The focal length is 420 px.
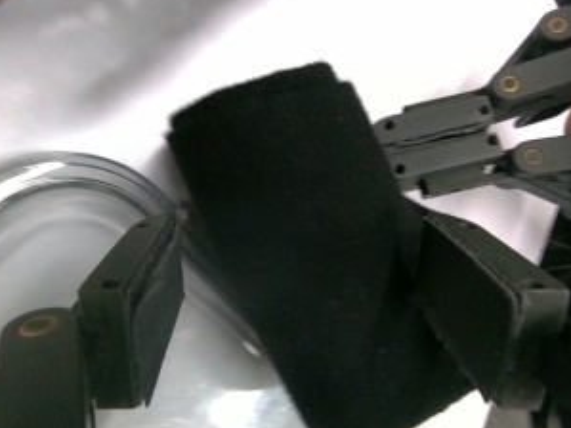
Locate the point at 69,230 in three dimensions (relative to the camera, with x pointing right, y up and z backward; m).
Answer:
(-0.051, -0.004, -0.094)

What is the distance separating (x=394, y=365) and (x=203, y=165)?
0.063 metres

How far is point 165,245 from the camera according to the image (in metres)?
0.078

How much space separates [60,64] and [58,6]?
0.016 meters

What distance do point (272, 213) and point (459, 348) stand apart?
0.152ft

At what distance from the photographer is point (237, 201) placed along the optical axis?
0.314 ft

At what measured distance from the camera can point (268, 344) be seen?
99mm

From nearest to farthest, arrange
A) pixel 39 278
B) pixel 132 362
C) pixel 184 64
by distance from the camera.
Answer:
pixel 132 362 → pixel 39 278 → pixel 184 64

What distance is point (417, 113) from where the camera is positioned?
0.410 feet

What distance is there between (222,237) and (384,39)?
13.3 cm

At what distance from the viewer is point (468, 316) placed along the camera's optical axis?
0.247ft

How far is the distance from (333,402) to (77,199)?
77 millimetres

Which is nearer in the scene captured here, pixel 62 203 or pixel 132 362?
pixel 132 362

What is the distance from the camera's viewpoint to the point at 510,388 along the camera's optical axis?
6.7 centimetres

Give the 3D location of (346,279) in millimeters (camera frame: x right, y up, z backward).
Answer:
(14, -15, -96)

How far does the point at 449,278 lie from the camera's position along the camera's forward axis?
0.081 metres

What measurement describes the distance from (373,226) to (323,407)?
44 mm

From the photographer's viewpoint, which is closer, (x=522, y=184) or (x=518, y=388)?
(x=518, y=388)

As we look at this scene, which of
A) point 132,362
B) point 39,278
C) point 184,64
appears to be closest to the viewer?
point 132,362

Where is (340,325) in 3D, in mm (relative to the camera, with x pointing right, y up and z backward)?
(13, -26, -96)

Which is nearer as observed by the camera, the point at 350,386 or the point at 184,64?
the point at 350,386

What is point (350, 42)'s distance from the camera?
17.0cm

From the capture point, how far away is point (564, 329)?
65 mm
